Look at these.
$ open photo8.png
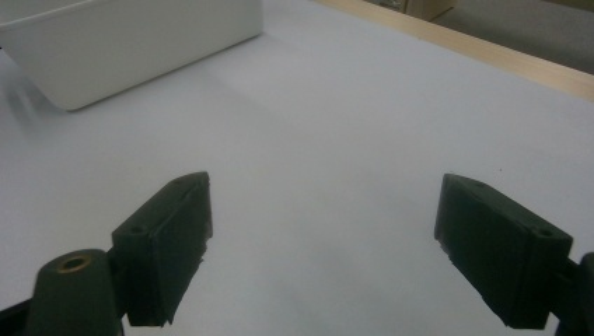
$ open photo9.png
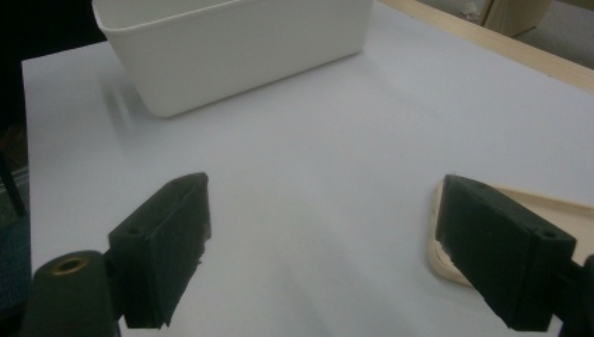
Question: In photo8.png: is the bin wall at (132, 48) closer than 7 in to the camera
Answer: No

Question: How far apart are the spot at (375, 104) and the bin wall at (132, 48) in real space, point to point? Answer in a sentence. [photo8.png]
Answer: Taking depth into account, the spot at (375, 104) and the bin wall at (132, 48) are 10.0 in apart.

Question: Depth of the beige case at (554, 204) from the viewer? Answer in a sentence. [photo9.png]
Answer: The distance between the camera and the beige case at (554, 204) comes out to 8.5 in.

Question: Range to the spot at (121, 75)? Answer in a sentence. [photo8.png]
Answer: Relative to the camera, the spot at (121, 75) sits at a depth of 12.6 in.

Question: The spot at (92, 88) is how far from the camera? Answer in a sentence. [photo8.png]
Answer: Looking through the camera, the spot at (92, 88) is about 12.3 in away.

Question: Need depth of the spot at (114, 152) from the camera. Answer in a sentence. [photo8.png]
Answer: Measured from the camera, the spot at (114, 152) is 10.9 in away.

